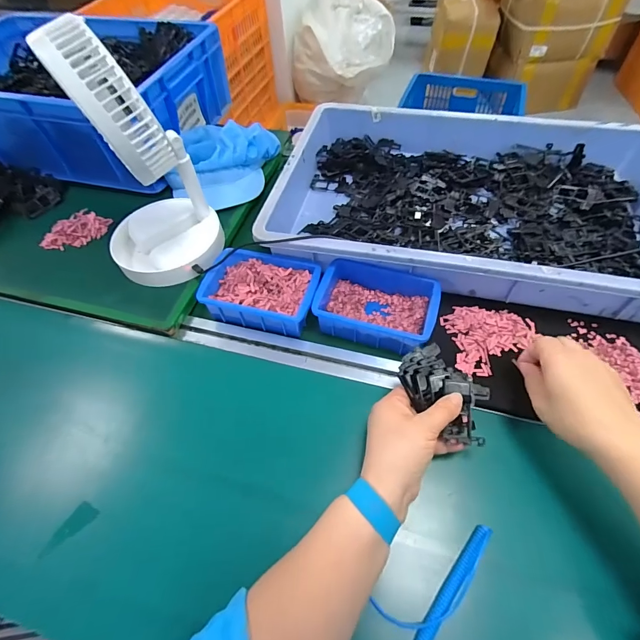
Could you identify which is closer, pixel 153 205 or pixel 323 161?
pixel 153 205

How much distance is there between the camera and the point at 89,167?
0.634 meters

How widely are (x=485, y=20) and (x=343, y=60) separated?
0.974 meters

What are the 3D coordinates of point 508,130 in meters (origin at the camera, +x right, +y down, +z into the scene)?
(0.319, -0.321, 0.616)

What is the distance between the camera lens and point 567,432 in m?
0.330

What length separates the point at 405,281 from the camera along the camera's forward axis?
1.593ft

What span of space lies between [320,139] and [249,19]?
0.699 m

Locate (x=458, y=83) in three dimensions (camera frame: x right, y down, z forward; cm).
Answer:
(58.0, -98.9, 152.0)

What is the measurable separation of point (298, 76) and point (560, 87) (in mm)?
1436

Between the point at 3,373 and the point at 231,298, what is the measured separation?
32.4 centimetres

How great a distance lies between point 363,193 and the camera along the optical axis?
0.609 metres

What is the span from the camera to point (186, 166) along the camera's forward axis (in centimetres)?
48.2

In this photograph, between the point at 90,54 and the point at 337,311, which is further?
the point at 337,311

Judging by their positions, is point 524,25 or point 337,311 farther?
point 524,25

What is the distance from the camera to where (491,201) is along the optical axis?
57.9 cm

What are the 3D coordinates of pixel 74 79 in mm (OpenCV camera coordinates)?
(-210, -206, 313)

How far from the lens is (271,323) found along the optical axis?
47.9cm

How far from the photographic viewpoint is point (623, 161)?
0.588 m

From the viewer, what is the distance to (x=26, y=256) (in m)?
0.555

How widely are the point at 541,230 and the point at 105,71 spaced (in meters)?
0.567

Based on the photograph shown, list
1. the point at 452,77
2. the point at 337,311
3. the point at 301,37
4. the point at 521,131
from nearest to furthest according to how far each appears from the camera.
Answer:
the point at 337,311, the point at 521,131, the point at 301,37, the point at 452,77

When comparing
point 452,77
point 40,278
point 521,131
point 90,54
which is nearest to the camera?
point 90,54

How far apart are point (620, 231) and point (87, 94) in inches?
26.52
